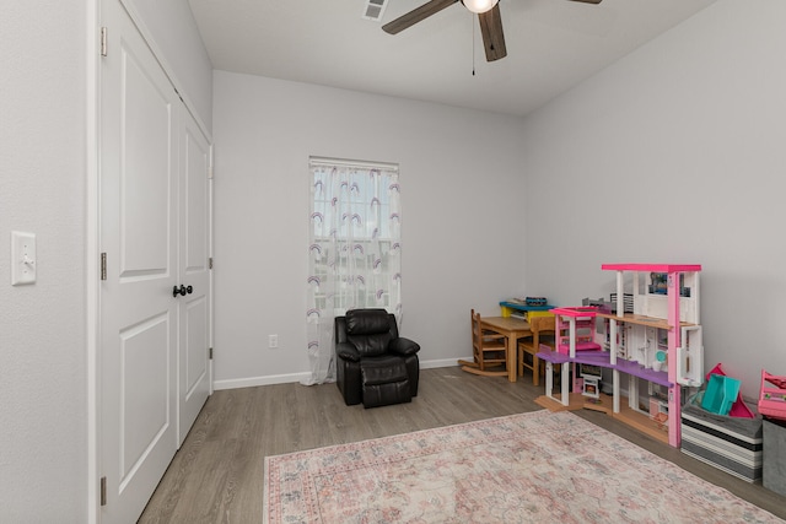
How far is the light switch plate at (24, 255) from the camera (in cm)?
87.8
